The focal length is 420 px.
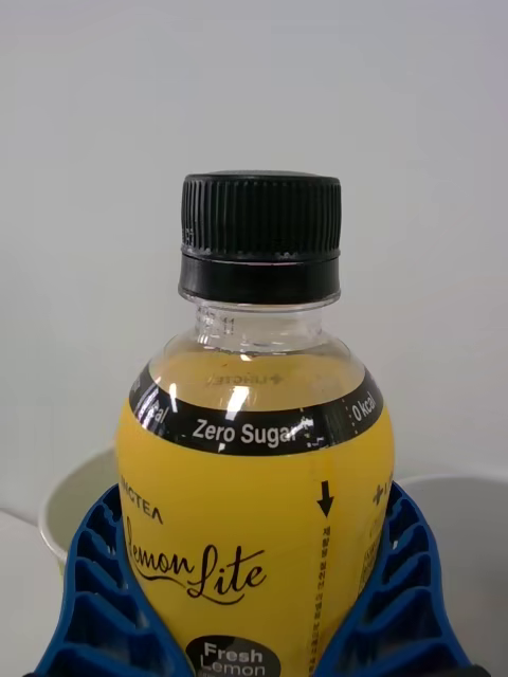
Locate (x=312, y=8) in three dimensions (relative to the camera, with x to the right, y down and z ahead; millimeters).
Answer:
(46, -255, 317)

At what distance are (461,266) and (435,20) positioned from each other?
0.169 metres

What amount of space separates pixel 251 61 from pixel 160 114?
0.102m

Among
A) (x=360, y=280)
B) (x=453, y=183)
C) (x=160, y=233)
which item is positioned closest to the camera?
(x=453, y=183)

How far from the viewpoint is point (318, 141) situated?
333mm

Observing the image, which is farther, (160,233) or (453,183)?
(160,233)

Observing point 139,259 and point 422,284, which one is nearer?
point 422,284

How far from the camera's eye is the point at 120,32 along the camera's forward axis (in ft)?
1.285

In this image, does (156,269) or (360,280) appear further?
(156,269)

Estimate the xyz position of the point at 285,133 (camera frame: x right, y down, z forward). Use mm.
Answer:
(27, -171, 344)

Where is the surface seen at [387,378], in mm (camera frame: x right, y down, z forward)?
(111, 32, 341)

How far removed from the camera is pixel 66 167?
17.54 inches

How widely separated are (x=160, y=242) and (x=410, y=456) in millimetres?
312

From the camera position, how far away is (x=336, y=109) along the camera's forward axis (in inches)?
12.66

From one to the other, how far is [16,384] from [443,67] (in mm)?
596

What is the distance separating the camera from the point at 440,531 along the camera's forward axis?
0.314 meters

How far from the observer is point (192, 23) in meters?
0.358

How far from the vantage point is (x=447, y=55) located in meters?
0.284

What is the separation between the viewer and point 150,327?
1.468ft

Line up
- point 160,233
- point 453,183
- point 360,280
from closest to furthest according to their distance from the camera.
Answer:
point 453,183 < point 360,280 < point 160,233

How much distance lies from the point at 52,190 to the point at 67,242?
0.189 ft

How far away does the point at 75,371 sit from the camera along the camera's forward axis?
1.686 feet

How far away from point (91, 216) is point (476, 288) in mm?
381
